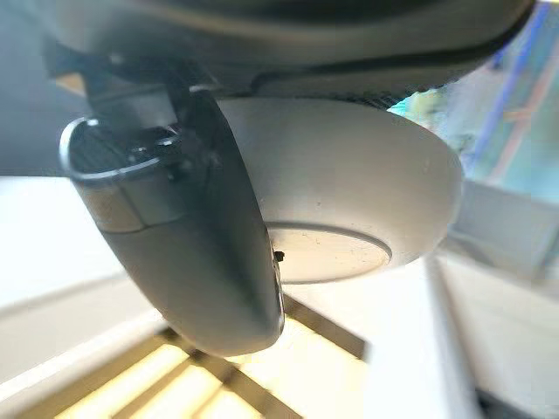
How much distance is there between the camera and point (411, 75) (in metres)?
0.06

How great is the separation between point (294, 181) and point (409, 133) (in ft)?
0.11

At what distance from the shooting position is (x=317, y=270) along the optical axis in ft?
0.42

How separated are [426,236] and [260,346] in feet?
0.23

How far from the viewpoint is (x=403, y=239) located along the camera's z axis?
9.1cm

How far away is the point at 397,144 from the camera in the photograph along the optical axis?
73 millimetres

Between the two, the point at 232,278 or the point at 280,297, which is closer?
the point at 232,278

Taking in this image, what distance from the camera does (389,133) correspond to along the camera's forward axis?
7.2 centimetres

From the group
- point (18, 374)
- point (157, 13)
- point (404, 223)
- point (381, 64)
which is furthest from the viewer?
point (18, 374)

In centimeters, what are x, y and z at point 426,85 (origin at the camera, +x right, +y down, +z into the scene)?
(3.7, -3.3, 6.5)

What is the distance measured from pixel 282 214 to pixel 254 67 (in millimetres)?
39

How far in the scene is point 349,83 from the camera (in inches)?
2.62

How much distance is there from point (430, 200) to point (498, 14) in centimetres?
5.1

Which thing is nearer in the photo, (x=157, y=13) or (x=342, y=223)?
(x=157, y=13)

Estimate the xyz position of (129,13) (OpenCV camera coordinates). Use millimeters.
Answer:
(-22, -31, 39)

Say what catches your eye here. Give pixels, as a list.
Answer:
- white plate (349, 193)

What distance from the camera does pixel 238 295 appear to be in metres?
0.06

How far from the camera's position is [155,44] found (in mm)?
47
